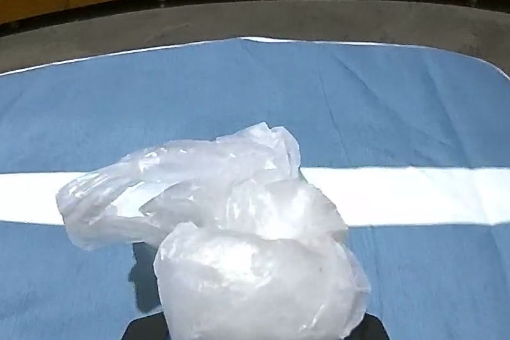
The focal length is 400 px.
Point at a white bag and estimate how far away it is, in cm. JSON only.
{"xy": [261, 287], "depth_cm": 8.4}
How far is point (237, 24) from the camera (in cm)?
125.4
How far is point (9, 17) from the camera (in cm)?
140.2
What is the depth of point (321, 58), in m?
0.224
